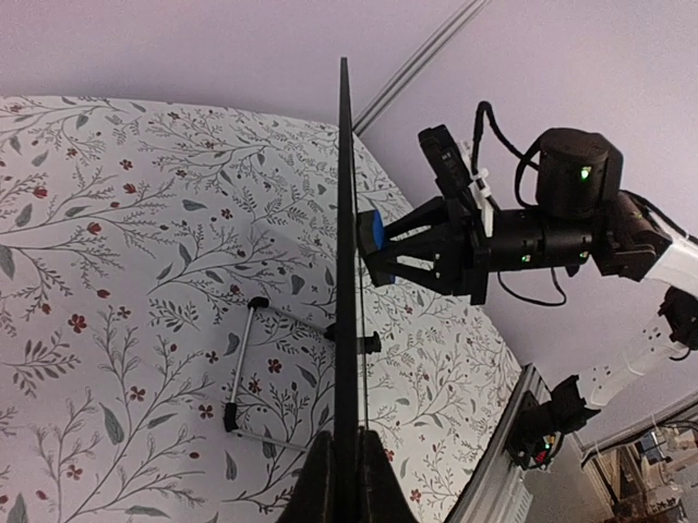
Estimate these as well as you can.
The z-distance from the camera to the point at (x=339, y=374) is 93 mm.
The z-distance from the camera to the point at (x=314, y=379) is 388 mm.
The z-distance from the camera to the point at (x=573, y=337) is 714 mm.
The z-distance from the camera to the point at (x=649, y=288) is 598 mm.
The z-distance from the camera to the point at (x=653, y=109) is 531 mm.
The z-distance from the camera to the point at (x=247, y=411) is 316 mm.
